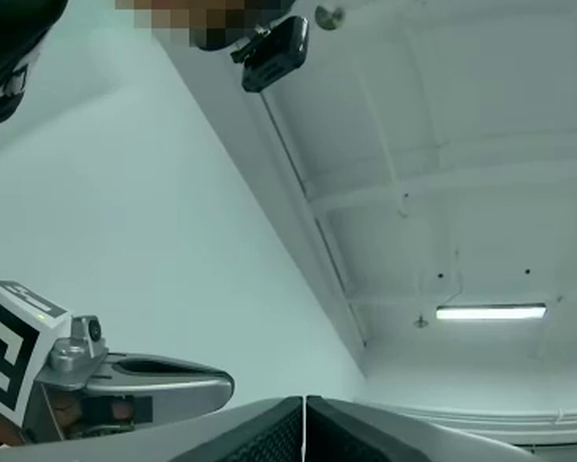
### Estimate how far from the lens point (x=287, y=201) is.
A. 5.16 metres
B. 1.85 metres
C. 2.61 metres
D. 3.67 metres
C

### Estimate how far from the lens point (x=320, y=149) is.
A. 5.77 metres
B. 8.84 metres
C. 3.77 metres
D. 2.46 metres
D

### Estimate how far from the lens point (x=462, y=402) is.
A. 3.88 metres
B. 2.12 metres
C. 12.94 metres
D. 7.08 metres
B

